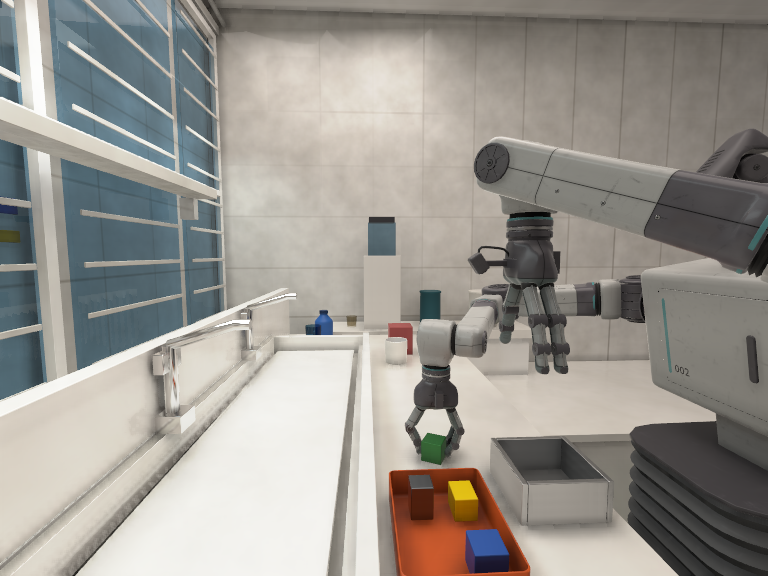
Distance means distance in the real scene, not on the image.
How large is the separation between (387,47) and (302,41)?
48.4cm

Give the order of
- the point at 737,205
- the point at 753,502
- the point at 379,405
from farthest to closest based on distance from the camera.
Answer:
the point at 379,405, the point at 753,502, the point at 737,205

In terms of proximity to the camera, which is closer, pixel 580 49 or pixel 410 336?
pixel 410 336

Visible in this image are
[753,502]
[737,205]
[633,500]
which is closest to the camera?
[737,205]

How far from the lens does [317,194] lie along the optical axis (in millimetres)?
2186

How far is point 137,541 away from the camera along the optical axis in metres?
0.525

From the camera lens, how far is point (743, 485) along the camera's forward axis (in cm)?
63.6

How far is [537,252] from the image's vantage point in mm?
466

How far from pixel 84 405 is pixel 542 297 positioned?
663mm

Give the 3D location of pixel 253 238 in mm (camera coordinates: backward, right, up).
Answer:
(-2191, -772, 293)

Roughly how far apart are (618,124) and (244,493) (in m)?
2.663

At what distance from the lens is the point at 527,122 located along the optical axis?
2207 millimetres

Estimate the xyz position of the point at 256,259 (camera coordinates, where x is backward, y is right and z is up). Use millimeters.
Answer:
(-2203, -759, 170)

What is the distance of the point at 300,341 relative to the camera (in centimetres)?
157.6

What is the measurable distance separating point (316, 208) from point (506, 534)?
76.66 inches

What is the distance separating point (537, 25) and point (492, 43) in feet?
0.933

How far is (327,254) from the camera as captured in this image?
2221 mm

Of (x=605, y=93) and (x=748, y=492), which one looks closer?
(x=748, y=492)

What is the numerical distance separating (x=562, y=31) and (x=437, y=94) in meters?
0.821

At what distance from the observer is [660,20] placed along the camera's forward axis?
7.171ft

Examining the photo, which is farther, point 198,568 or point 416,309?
point 416,309

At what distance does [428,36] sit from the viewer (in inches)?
84.05

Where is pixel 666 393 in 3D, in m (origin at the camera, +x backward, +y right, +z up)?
(-1.781, 1.359, -0.507)
